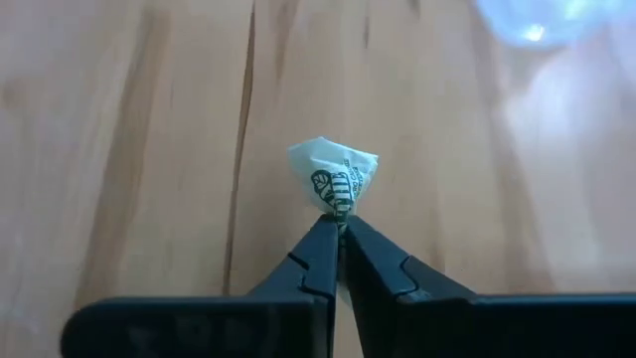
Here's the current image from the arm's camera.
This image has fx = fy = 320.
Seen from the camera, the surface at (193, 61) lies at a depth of 13 cm.
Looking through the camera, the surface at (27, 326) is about 9 cm away.
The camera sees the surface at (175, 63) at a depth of 13 cm.
